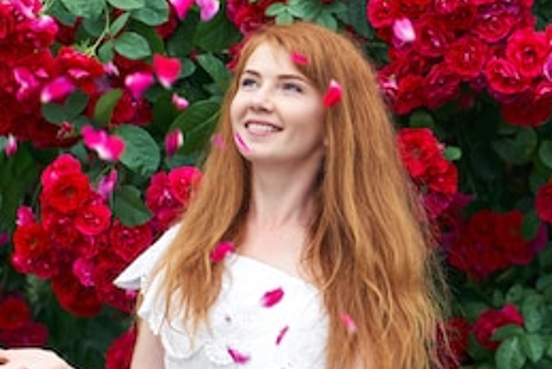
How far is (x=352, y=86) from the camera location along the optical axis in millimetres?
2870

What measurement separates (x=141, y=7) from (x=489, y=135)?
67 centimetres

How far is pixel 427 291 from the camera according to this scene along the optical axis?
299cm

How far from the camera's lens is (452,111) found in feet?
11.6

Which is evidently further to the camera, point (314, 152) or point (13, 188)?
point (13, 188)

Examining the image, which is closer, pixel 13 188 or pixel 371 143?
pixel 371 143

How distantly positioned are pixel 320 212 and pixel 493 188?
0.85 m

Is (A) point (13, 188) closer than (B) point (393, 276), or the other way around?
(B) point (393, 276)

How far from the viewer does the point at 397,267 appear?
2814mm

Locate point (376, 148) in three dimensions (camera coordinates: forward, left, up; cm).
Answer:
(287, -14, 5)

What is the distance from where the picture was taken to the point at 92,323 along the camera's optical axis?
3.94 meters

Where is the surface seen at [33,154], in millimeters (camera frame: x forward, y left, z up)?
(3616, 426, 52)

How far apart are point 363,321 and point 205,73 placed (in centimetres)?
93

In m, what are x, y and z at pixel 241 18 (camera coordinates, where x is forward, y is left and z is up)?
(3.36, 0.06, 0.27)

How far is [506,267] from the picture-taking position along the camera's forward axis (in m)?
3.64

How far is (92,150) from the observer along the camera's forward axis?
11.3ft

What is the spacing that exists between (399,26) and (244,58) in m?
0.38

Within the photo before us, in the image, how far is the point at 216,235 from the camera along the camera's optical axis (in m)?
2.84

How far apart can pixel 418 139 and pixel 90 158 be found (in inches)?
24.2

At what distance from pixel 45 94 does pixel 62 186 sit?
15cm

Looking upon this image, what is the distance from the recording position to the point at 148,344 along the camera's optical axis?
292 centimetres
